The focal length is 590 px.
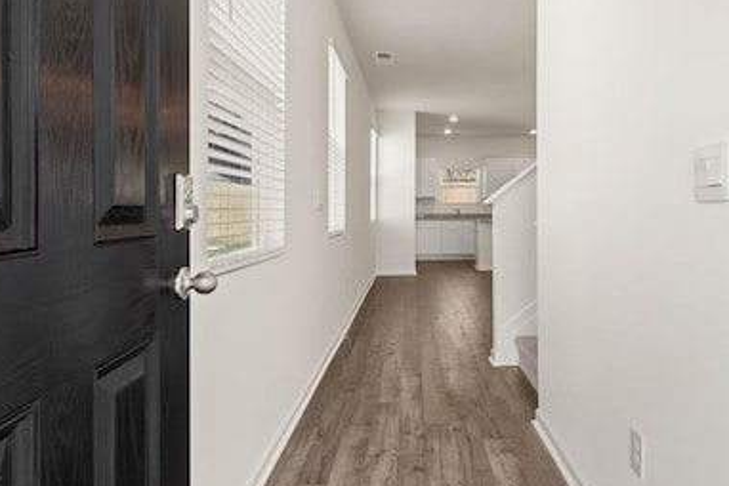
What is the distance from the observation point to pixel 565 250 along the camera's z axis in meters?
2.23

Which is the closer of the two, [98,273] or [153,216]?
[98,273]

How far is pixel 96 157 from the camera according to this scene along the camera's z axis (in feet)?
2.67

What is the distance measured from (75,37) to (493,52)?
5.30 metres

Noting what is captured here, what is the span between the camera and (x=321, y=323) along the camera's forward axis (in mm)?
3739

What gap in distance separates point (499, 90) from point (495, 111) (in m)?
1.50

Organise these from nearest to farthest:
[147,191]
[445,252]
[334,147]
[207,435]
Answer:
[147,191]
[207,435]
[334,147]
[445,252]

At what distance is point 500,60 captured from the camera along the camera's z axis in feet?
19.0

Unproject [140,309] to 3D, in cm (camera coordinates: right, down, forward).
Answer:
(-35, 10, 98)

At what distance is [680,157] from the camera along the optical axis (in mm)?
1247

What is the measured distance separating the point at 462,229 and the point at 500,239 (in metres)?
7.70

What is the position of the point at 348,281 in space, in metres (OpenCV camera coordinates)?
(-0.12, 0.33, 5.31)

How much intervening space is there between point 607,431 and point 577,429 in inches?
14.2

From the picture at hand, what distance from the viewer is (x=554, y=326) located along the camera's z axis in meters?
2.44

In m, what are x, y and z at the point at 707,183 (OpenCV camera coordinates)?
(0.69, -0.12, 1.11)

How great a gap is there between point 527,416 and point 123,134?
250 cm

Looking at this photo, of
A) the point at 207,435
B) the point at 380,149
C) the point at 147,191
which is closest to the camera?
the point at 147,191

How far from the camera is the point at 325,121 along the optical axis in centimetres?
377

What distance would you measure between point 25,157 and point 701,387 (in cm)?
122

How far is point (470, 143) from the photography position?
11.7 m

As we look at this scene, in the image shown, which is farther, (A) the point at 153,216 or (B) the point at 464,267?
(B) the point at 464,267

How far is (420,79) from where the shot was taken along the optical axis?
672 centimetres
